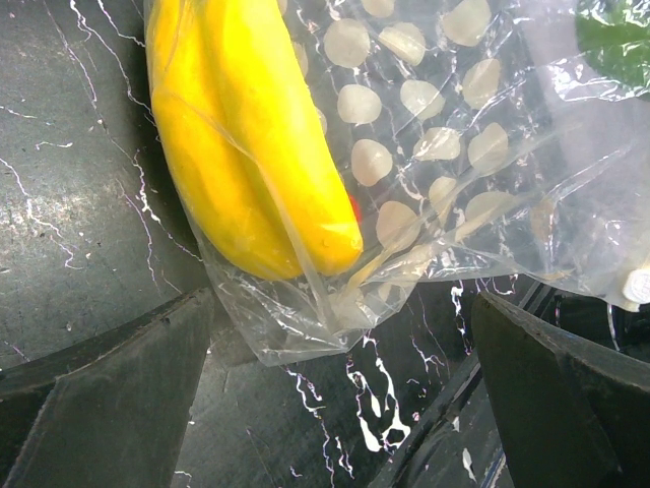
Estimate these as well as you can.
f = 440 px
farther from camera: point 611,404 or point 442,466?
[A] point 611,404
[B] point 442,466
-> [B]
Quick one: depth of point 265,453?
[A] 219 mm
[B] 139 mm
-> [A]
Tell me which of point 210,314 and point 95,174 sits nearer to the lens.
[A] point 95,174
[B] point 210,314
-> [B]
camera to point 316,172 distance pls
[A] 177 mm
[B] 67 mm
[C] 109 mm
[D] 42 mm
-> [A]
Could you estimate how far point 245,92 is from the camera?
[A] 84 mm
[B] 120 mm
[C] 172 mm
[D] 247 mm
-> [C]
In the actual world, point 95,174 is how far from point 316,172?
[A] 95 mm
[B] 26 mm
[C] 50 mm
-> [A]
